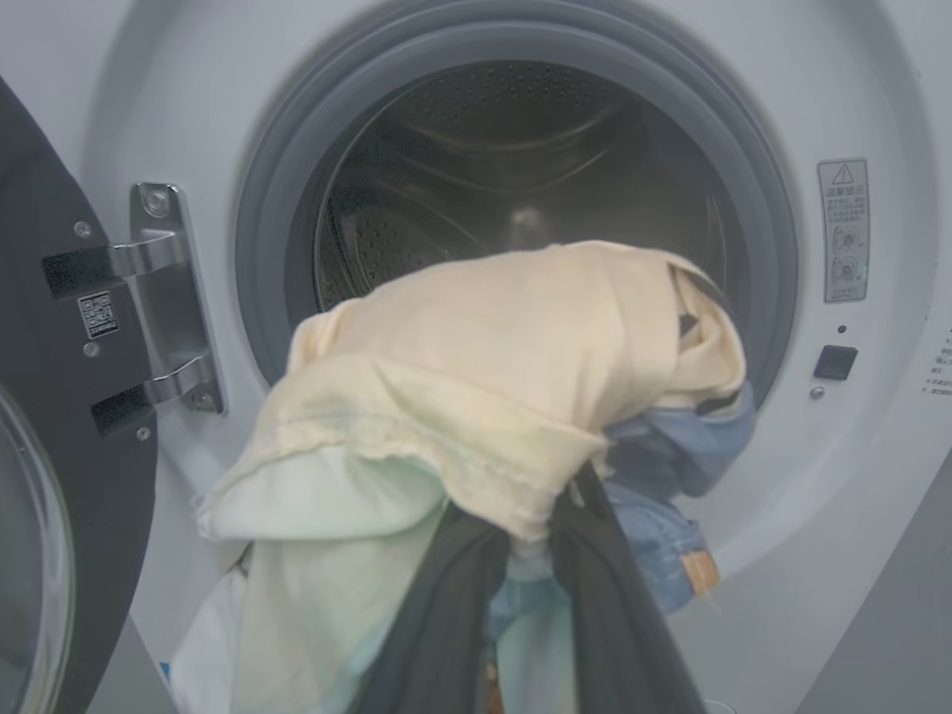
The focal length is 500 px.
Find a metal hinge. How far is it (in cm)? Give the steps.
Pixel: (147, 260)
Edge pixels: (137, 184), (180, 401)
Span in the image = sqrt((180 - 137)**2 + (401 - 184)**2) = 221 px
Physical span ~ 11.3 cm
Distance = focal length * physical span / span in the image = 500 * 11.3 / 221 = 25.6 cm
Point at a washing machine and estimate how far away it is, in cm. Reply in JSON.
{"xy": [183, 166], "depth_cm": 23.9}
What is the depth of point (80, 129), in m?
0.215
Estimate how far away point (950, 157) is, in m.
0.237
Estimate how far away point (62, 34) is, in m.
0.201
